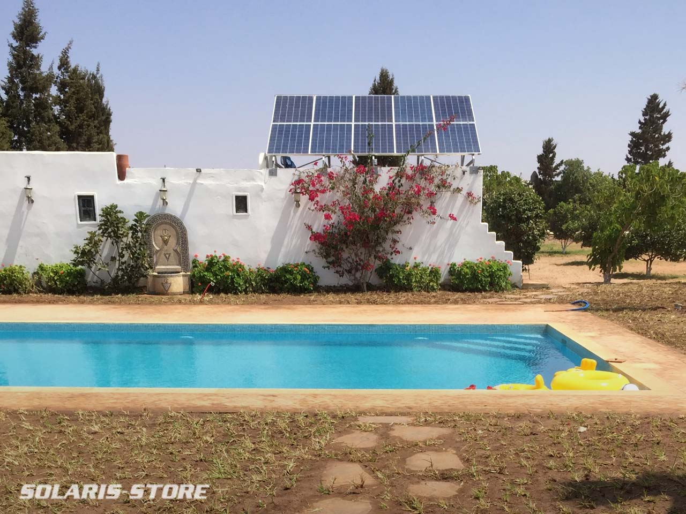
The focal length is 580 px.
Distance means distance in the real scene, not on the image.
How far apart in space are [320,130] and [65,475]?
494 inches

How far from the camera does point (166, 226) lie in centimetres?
1467

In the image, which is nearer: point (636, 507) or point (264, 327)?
point (636, 507)

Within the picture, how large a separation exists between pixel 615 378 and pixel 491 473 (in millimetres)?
3292

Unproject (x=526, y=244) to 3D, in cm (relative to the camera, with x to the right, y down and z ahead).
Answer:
(531, -35, 1678)

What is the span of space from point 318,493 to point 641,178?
14.4 metres

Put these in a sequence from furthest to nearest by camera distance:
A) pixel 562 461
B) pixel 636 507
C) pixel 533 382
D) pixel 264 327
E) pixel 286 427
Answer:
pixel 264 327
pixel 533 382
pixel 286 427
pixel 562 461
pixel 636 507

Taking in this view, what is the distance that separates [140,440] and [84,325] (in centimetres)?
692

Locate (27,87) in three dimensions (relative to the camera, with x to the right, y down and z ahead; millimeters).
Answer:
(-15160, -8139, 27844)

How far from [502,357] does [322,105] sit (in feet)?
32.0

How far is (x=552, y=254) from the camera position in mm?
31641

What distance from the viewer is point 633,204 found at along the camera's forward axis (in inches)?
609

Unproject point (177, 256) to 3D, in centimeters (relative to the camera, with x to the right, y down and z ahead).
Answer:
(-419, -2, 1472)

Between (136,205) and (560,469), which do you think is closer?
(560,469)

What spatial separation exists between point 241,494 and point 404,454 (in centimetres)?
132

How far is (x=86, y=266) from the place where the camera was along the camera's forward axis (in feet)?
48.5

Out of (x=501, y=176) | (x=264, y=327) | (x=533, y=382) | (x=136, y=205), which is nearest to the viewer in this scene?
(x=533, y=382)

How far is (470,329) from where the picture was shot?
1059 cm

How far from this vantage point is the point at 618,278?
2128 cm

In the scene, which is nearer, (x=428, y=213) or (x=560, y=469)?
(x=560, y=469)

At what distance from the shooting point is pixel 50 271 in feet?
47.4

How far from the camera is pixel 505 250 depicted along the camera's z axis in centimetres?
1638

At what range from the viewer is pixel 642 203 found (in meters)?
15.4
